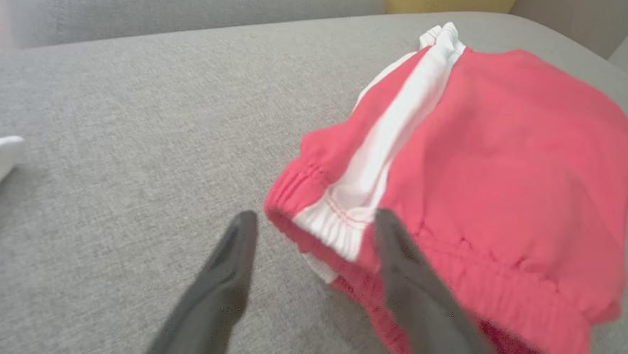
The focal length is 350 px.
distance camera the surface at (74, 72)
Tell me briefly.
The surface at (74, 72) sits 21.4 cm from the camera.

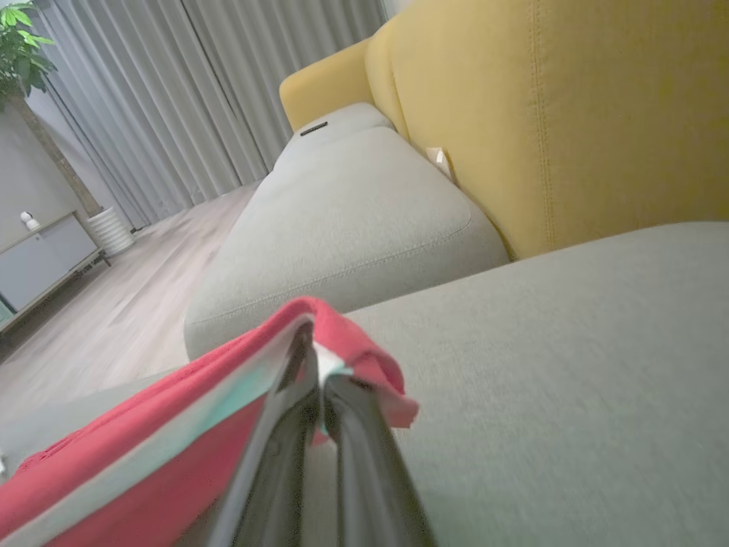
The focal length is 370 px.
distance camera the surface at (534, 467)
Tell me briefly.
The surface at (534, 467) sits 20.0 cm from the camera.

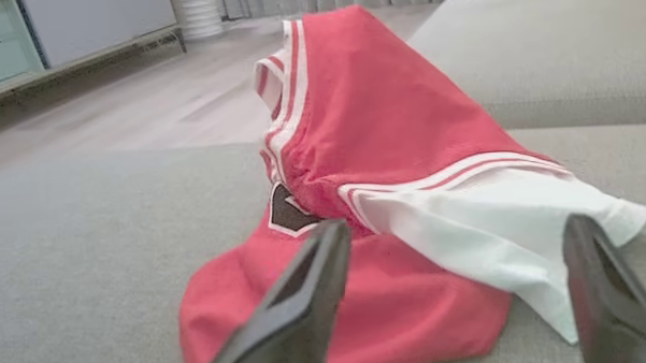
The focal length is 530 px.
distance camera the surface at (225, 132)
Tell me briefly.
The surface at (225, 132) sits 186.6 cm from the camera.

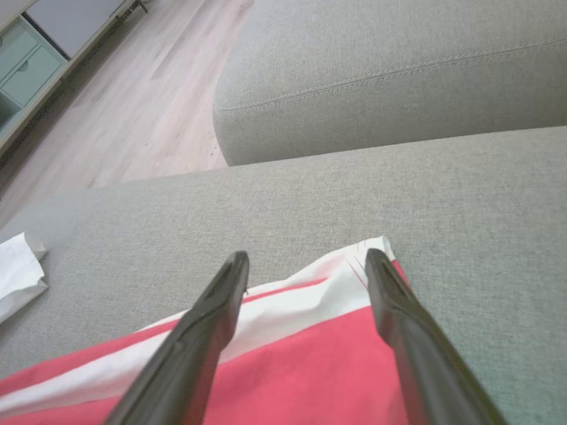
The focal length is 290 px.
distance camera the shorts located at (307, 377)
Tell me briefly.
The shorts located at (307, 377) sits 14.5 cm from the camera.

